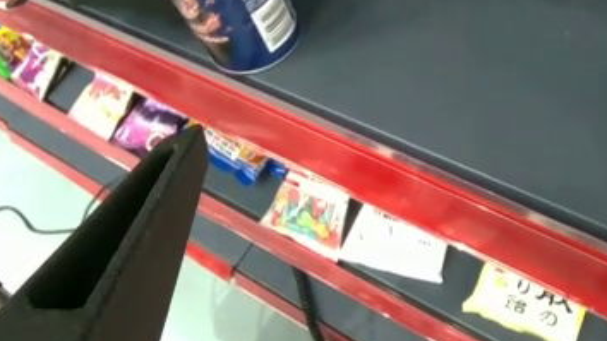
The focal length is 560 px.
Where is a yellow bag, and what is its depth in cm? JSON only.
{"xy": [510, 300], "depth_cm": 64.6}
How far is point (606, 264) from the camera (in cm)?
27.1
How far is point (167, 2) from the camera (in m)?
0.412
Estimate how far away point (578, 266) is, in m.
0.279
